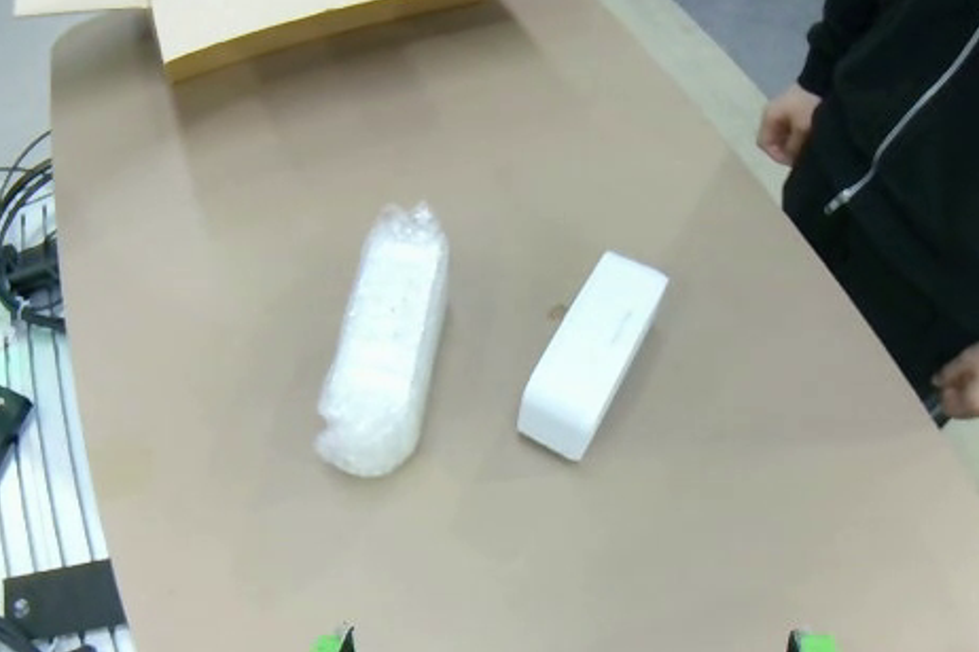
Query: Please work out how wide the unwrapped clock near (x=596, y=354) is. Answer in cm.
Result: 5.0 cm
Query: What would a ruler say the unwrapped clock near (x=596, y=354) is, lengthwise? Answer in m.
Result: 0.138 m
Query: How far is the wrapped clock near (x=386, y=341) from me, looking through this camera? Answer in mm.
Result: 454 mm
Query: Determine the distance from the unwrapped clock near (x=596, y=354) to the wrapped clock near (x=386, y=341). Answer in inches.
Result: 5.0 in
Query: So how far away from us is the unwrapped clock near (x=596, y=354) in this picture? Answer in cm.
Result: 47.1 cm
